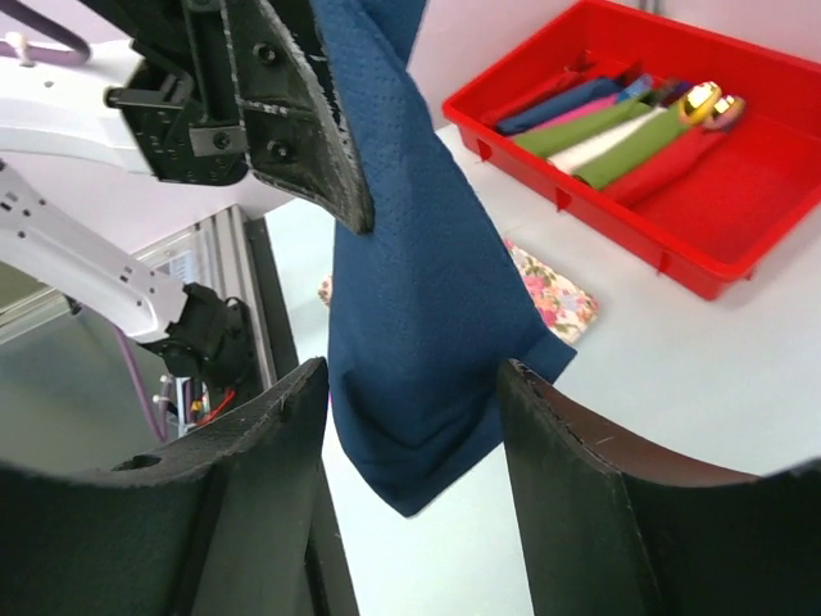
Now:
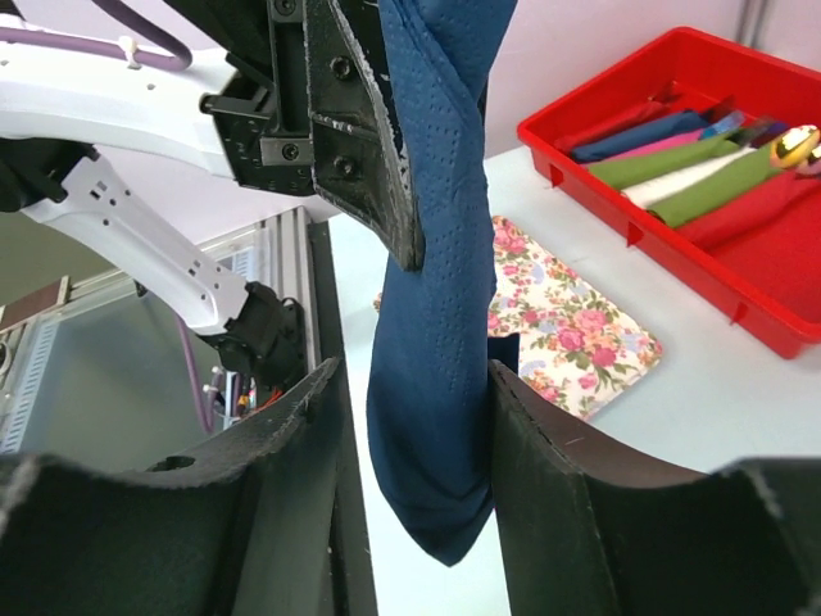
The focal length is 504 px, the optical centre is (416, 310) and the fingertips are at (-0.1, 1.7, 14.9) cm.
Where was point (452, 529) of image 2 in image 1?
[411, 481]
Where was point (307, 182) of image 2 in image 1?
[227, 171]
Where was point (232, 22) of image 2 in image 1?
[137, 9]
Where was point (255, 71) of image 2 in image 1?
[165, 59]
